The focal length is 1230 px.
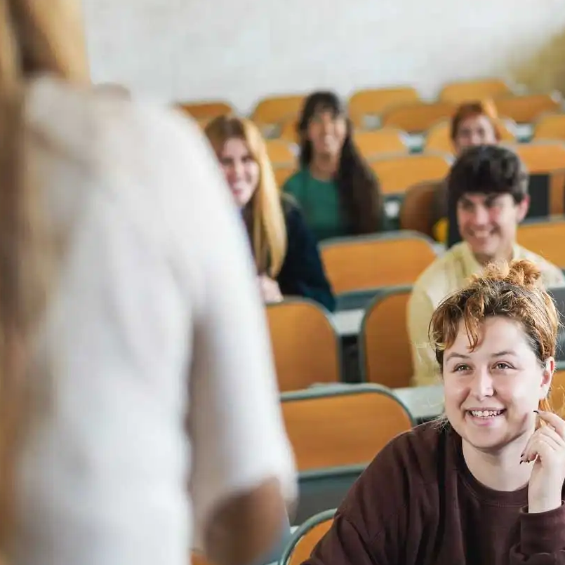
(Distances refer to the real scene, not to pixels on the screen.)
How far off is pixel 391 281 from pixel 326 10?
15.0 feet

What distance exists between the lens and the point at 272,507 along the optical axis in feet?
2.94

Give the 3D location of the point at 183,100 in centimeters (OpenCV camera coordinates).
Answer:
(-71, -130, 871)

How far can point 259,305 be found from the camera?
912 mm

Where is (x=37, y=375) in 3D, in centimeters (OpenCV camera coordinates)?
(-16, 6, 79)

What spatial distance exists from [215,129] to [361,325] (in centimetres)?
97

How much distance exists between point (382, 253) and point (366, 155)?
2090 mm

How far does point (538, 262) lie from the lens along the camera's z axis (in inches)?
140

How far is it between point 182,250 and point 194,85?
26.4ft

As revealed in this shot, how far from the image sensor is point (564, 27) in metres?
8.98

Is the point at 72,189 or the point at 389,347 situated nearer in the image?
the point at 72,189

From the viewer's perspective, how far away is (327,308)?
4320 mm

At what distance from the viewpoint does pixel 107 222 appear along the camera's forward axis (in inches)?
31.4

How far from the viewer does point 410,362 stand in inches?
152

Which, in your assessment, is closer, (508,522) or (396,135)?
(508,522)

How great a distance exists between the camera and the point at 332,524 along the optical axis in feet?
6.73

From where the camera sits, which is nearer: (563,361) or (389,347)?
(563,361)

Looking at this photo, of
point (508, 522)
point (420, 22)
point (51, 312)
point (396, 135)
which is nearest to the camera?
point (51, 312)

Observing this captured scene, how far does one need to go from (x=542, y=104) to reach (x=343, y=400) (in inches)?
217

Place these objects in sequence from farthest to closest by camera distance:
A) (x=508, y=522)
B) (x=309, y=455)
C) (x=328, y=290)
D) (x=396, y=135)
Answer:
(x=396, y=135) > (x=328, y=290) > (x=309, y=455) > (x=508, y=522)

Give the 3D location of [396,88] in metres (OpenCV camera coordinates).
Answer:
(0.81, -1.37, 8.62)

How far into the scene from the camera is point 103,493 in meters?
0.81

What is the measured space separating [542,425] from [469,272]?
1.63 metres
